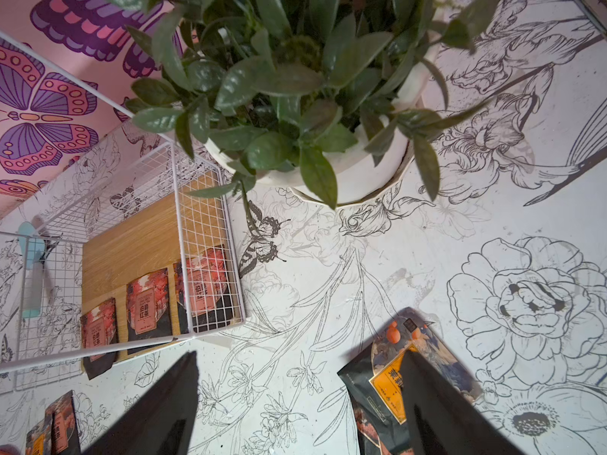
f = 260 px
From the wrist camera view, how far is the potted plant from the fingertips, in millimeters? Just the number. 99
